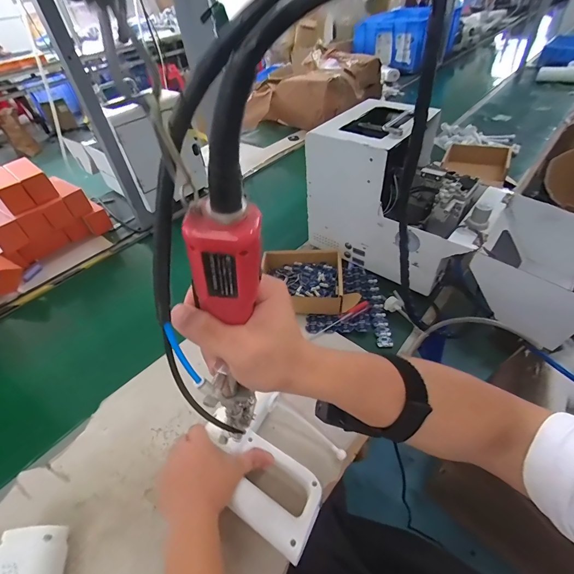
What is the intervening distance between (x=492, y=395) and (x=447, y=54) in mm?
2302

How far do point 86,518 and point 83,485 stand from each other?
0.043 meters

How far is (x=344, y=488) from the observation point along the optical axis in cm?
64.6

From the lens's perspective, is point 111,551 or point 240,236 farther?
point 111,551

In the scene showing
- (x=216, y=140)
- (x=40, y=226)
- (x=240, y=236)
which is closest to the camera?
(x=216, y=140)

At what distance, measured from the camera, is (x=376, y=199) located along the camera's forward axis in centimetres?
57.6

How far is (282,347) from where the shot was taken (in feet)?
0.732

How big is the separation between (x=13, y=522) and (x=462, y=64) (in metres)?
2.698

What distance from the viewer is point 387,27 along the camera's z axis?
1.510 m

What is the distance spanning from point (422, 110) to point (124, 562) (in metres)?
0.620

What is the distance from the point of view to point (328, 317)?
61.8 cm

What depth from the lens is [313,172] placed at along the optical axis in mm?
624

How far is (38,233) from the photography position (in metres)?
0.797

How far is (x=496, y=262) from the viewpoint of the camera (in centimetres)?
49.9

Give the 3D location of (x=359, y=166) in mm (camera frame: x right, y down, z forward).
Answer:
(125, -208, 552)

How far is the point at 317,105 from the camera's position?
45.38 inches

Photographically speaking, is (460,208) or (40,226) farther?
(40,226)

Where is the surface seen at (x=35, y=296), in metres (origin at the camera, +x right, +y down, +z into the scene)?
(-0.596, 0.021, 0.757)

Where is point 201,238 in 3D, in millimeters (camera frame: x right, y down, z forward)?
(-43, -24, 161)

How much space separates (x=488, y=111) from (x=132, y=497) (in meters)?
1.605

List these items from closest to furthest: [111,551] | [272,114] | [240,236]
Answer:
[240,236]
[111,551]
[272,114]

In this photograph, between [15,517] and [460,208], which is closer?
[15,517]

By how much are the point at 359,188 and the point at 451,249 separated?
190 millimetres
